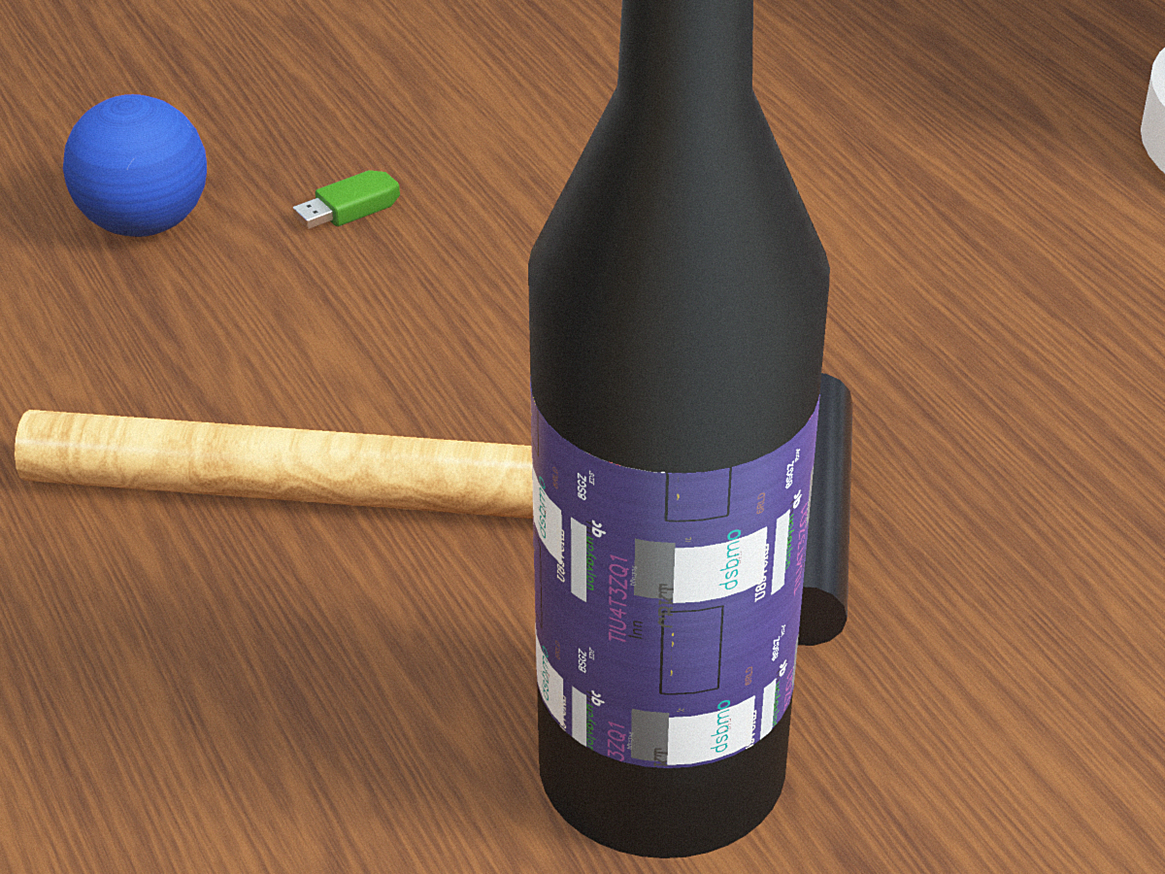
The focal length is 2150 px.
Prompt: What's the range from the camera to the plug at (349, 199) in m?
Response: 0.878 metres

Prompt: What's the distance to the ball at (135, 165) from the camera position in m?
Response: 0.837 metres

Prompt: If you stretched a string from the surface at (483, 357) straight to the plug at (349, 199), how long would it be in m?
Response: 0.109 metres

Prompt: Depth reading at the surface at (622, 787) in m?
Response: 0.614 metres

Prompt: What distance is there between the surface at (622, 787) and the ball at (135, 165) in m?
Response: 0.355 metres

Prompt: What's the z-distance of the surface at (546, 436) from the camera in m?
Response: 0.553 metres

